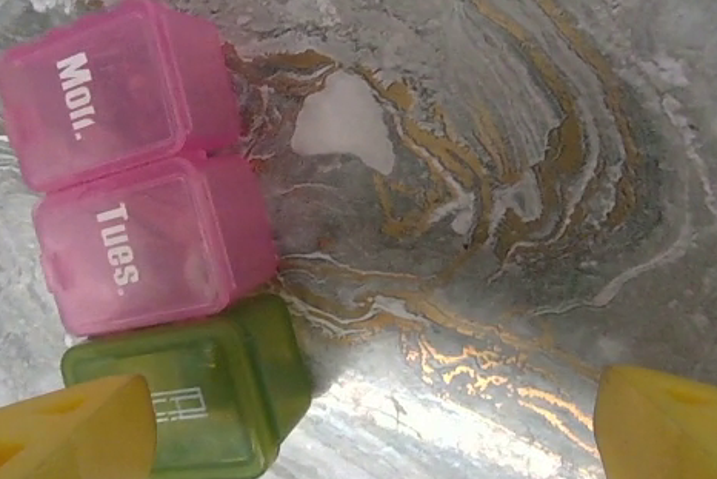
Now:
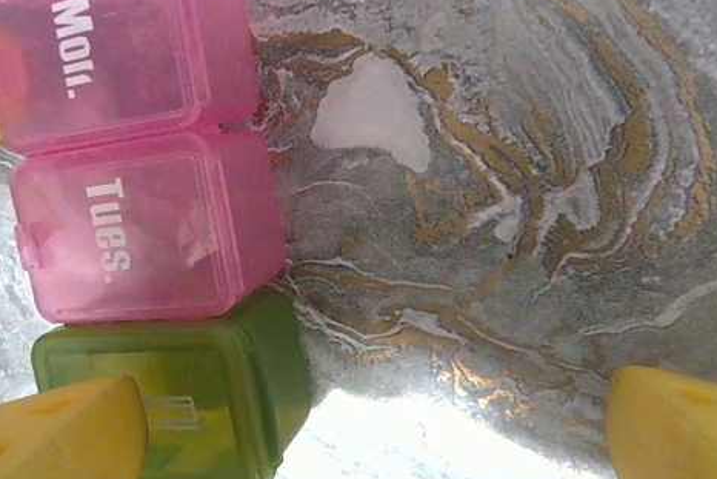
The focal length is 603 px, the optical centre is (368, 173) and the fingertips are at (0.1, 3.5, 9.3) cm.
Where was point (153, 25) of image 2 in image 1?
[140, 73]
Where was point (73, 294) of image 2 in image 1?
[92, 310]
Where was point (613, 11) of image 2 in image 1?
[546, 29]
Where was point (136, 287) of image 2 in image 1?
[144, 296]
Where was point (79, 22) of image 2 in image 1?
[80, 75]
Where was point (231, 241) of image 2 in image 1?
[221, 248]
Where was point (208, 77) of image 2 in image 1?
[190, 111]
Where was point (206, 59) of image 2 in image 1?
[187, 96]
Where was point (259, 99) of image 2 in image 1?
[242, 116]
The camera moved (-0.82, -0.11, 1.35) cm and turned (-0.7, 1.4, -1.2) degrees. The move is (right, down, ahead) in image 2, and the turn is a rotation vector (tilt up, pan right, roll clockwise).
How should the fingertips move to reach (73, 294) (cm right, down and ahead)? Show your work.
In image 1: (92, 310)
Lens distortion: too large to triangulate
Depth ≈ 9.8 cm
Right of the camera = (x - centre x) · depth / focal length = (73 - 368) · 9.8 / 603 = -4.8 cm
Down from the camera = (y - centre y) · depth / focal length = (294 - 173) · 9.8 / 603 = 2.0 cm
Offset = (right, down, depth) - fingertips = (-4.8, 2.0, 9.8) - (0.1, 3.5, 9.3) = (-4.9, -1.5, 0.5) cm
If I closed now, would that point be between the fingertips? maybe
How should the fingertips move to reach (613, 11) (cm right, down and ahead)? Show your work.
In image 1: (546, 29)
Lens distortion: small
Corrected for the turn = (546, 29) rotated by (0.7, -1.4, 1.2) degrees = (534, 26)
Parallax in x = 534 - 613 = -79 px
Pixels from centre = 534 - 368 = 166 px
Depth = (focal length · move right - pixels from centre · move ahead) / parallax = (603 · (-0.82) - 166 · 1.35) / (-79) = (-494.46 - 224.1) / (-79) = -718.56 / (-79) = 9.1 cm
Right of the camera = (x - centre x) · depth / focal length = (613 - 368) · 9.1 / 603 = 3.7 cm
Down from the camera = (y - centre y) · depth / focal length = (11 - 173) · 9.1 / 603 = -2.4 cm
Offset = (right, down, depth) - fingertips = (3.7, -2.4, 9.1) - (0.1, 3.5, 9.3) = (3.6, -5.9, -0.2) cm
If I closed now, would that point be between the fingertips? no
